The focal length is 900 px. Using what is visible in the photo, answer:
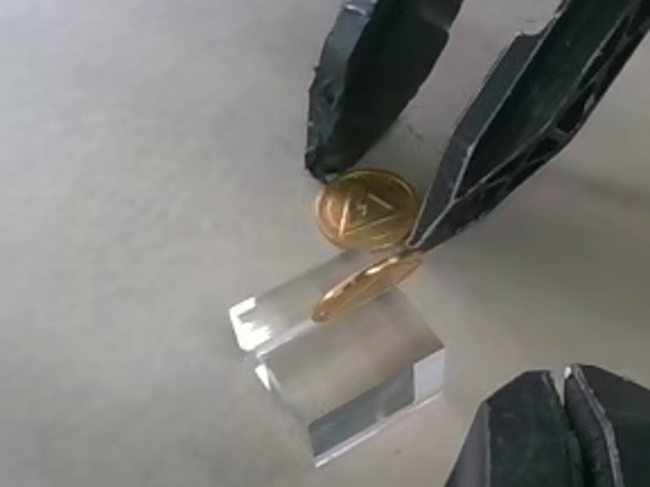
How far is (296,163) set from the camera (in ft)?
0.696

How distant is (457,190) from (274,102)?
6.5cm

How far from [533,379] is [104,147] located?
15.5cm

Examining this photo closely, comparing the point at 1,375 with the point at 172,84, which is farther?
the point at 172,84

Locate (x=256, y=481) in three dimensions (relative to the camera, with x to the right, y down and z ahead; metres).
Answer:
(-0.013, 0.044, 0.164)

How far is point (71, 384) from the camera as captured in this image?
18.0cm

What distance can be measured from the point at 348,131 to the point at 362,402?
0.068 meters

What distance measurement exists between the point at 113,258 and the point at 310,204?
4.3 centimetres

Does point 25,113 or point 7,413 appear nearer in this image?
point 7,413

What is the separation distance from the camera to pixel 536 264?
18.8cm

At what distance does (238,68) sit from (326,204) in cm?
5.0

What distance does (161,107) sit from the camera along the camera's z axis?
0.225 m

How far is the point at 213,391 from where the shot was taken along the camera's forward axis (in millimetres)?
176

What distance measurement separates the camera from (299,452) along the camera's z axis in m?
0.166

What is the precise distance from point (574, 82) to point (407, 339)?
5.8 centimetres

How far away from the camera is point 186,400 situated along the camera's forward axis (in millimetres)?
176

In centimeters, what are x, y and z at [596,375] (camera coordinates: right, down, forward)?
(2.7, 1.3, 8.4)

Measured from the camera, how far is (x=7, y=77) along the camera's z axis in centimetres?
23.3

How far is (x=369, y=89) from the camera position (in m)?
0.201

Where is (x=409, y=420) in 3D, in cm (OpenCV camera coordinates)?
(1.6, 3.4, 16.9)

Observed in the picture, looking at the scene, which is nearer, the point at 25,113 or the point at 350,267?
the point at 350,267
